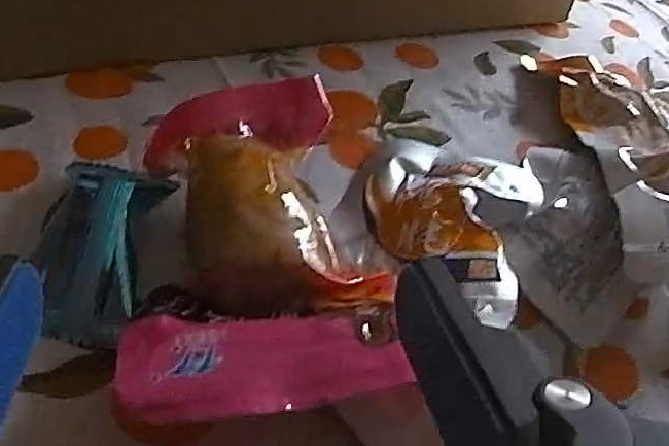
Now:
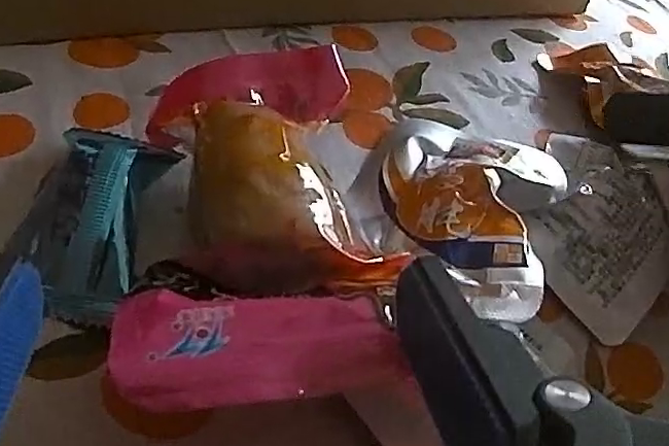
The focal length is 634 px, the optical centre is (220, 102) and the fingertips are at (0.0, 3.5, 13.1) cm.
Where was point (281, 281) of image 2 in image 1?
[269, 304]
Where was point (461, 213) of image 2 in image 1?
[439, 232]
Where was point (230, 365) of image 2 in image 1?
[225, 381]
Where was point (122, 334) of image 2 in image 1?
[127, 355]
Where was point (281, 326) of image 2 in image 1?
[272, 343]
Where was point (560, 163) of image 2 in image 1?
[537, 176]
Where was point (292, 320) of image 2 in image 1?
[282, 338]
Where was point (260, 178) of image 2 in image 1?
[247, 210]
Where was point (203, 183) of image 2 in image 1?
[196, 213]
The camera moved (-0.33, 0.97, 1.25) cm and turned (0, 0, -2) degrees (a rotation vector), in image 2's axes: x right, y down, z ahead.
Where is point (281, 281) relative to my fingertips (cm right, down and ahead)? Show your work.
In image 1: (269, 304)
Lens distortion: too large to triangulate
Estimated depth: about 13.8 cm
Right of the camera = (x - centre x) * depth / focal length = (281 - 220) * 13.8 / 634 = 1.3 cm
Down from the camera = (y - centre y) * depth / focal length = (281 - 102) * 13.8 / 634 = 3.9 cm
From the fingertips = (right, down, depth) - fingertips = (1.3, 3.9, 13.8) - (0.0, 3.5, 13.1) = (1.3, 0.4, 0.7) cm
Would the fingertips close on that exact spot? maybe
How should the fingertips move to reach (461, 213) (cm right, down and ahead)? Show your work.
In image 1: (439, 232)
Lens distortion: too large to triangulate
Estimated depth: about 16.1 cm
Right of the camera: about 6.5 cm
Down from the camera: about 3.0 cm
From the fingertips = (right, down, depth) - fingertips = (6.5, 3.0, 16.1) - (0.0, 3.5, 13.1) = (6.5, -0.5, 3.0) cm
Would the fingertips close on that exact spot? no
